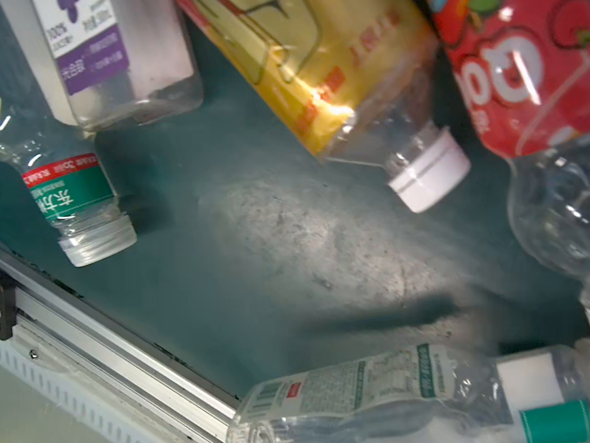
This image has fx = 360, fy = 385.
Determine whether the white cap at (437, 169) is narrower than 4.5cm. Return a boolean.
true

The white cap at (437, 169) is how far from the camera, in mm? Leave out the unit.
142

